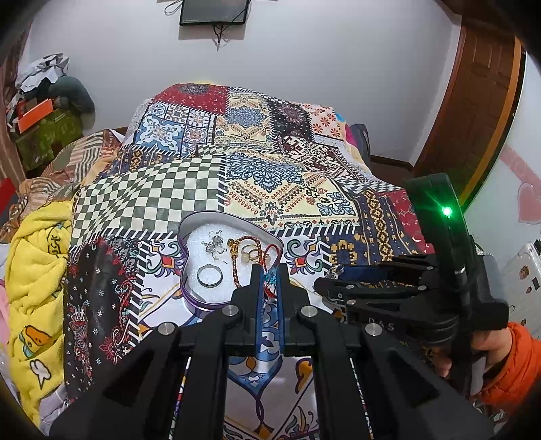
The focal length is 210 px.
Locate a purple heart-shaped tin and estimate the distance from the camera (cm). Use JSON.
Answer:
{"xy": [184, 286], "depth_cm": 14.4}

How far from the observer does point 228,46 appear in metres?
0.956

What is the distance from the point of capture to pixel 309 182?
0.294 meters

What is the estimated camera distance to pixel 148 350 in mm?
52

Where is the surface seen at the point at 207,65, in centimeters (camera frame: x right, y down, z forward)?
(-40.9, -97.7, 102.4)

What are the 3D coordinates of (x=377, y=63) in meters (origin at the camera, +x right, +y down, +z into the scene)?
(0.821, -1.191, 1.113)

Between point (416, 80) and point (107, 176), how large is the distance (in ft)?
7.145

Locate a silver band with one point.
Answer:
(209, 276)

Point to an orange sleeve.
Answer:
(511,360)

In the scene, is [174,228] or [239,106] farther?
[239,106]

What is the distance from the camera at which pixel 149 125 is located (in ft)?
1.384

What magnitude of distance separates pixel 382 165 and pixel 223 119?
1.816 m

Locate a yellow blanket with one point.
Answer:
[37, 271]

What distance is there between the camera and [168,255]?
0.190 metres

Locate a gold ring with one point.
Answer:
[250,253]

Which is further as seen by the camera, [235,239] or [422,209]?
[235,239]

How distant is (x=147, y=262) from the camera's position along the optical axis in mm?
179

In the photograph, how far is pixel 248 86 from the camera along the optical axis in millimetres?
1196

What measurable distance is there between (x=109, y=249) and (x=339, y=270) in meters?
0.259

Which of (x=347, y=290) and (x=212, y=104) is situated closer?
(x=347, y=290)

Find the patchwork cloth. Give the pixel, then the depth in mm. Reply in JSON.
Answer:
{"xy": [271, 189], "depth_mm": 259}

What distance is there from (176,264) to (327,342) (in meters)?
0.168

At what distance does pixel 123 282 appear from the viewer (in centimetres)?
16.3
